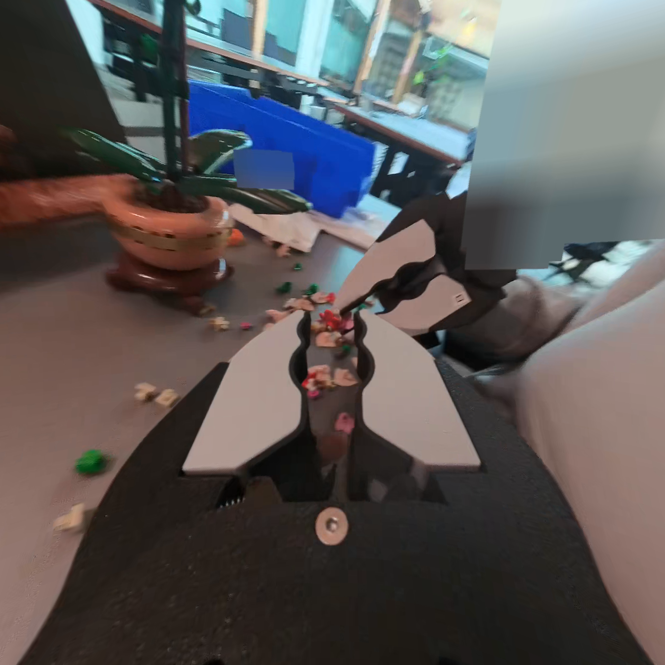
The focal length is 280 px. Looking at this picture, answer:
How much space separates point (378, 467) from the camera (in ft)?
0.237

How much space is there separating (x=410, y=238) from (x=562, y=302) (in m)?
0.213

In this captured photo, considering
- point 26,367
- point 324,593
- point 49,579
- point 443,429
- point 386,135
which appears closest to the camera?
point 324,593

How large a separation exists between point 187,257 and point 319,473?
16.8 cm

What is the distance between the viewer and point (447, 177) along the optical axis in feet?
6.132

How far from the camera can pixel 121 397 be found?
161mm

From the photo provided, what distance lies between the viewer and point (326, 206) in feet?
1.486

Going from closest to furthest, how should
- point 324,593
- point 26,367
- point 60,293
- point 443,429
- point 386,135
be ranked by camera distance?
point 324,593 < point 443,429 < point 26,367 < point 60,293 < point 386,135

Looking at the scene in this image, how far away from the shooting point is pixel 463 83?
4.518 meters

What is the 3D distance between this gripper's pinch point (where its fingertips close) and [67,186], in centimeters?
22.8

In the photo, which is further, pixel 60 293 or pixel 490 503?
pixel 60 293

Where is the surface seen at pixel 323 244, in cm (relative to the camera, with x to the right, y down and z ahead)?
(-1.3, -12.5, 39.3)

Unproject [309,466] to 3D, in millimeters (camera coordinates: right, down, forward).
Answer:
(-14, 80, 167)

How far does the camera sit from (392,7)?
4.744m

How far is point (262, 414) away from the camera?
7.6 centimetres

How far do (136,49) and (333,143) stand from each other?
7.999 feet

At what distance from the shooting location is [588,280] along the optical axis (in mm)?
2287

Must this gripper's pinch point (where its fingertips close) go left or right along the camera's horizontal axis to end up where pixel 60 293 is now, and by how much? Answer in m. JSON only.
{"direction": "left", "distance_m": 0.193}

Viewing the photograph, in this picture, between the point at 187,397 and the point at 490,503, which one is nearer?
the point at 490,503

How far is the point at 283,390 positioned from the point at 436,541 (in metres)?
0.051

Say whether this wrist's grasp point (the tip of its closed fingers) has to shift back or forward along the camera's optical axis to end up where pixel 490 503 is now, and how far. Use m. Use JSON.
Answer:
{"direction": "back", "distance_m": 0.088}

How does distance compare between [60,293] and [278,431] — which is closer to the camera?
[278,431]

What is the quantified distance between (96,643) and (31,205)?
264 mm

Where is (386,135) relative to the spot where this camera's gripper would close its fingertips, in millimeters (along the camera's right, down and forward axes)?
(292, -1062, 1371)

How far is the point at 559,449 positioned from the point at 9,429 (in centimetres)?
31.1

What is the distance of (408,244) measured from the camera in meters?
0.182

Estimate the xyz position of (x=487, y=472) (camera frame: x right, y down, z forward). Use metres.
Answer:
(0.034, 0.031, 0.062)
